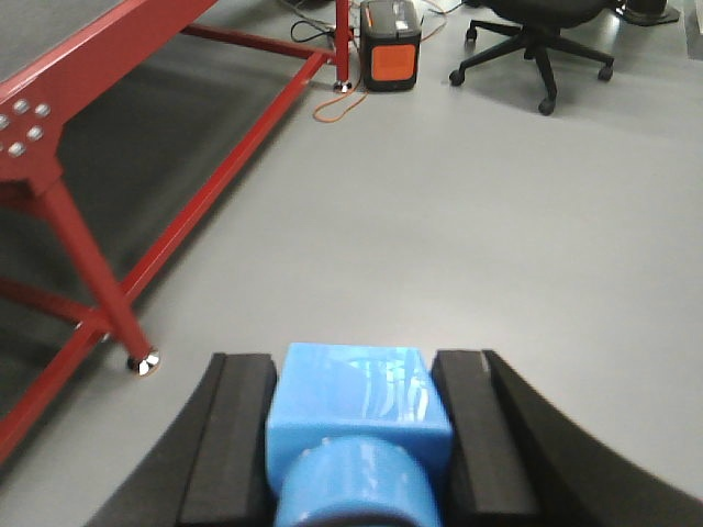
Between the surface at column 694, row 231 and the surface at column 678, row 458, what's the distance? Answer in m.
approximately 0.75 metres
What's the range from the camera to the surface at column 493, row 412? Answer in m.
approximately 0.10 metres
depth of the surface at column 640, row 277
Answer in m.
approximately 1.50 metres
Quick one: the surface at column 678, row 458 or the surface at column 694, row 231, which is farther out from the camera?
the surface at column 694, row 231
What depth does the camera see the surface at column 244, row 142 at? Answer in m.
approximately 1.70 metres
Tell me how far into the scene the surface at column 475, row 346 sits, measured from the camera. Answer in m.
approximately 1.35 metres
